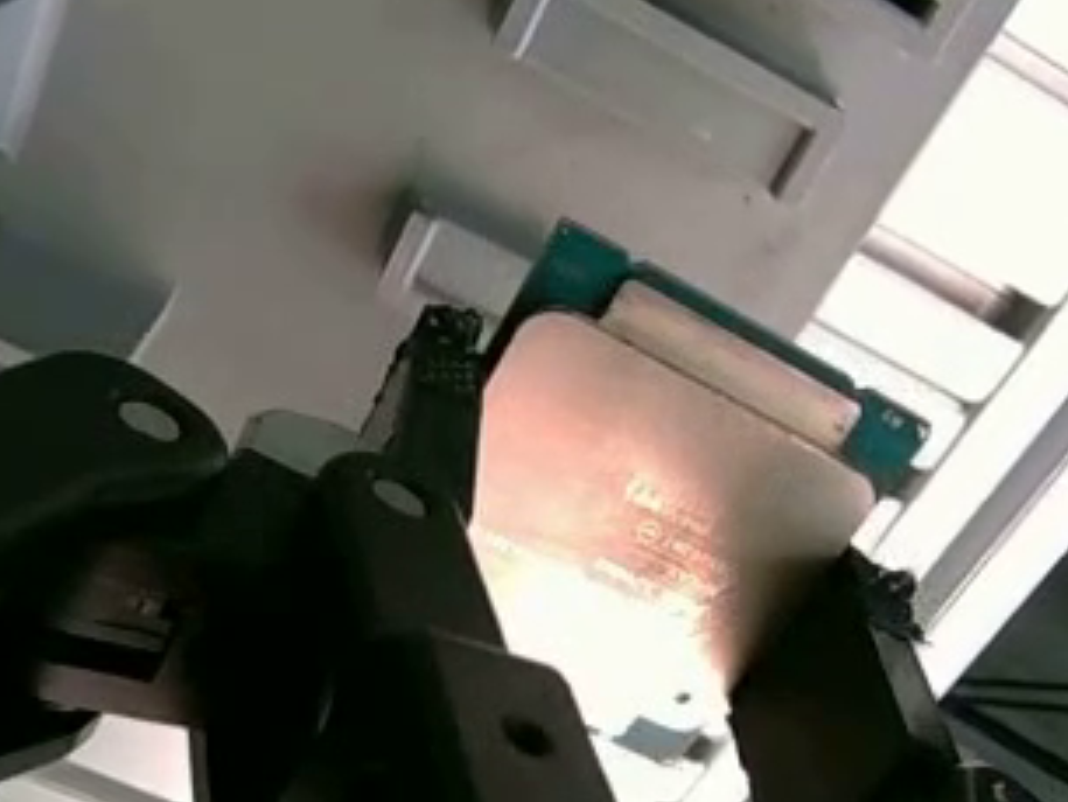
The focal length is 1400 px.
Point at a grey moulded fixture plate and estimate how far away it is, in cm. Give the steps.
Pixel: (579, 26)
Edge pixels: (640, 129), (696, 28)
Size in the image = sqrt((696 - 640)^2 + (129 - 28)^2) = 115 px
Actual size ≈ 1.8 cm
Distance from the camera = focal length * actual size / size in the image = 1400 * 1.8 / 115 = 21.9 cm
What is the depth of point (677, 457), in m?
0.144
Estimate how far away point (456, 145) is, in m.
0.243
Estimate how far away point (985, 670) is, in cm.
133.7
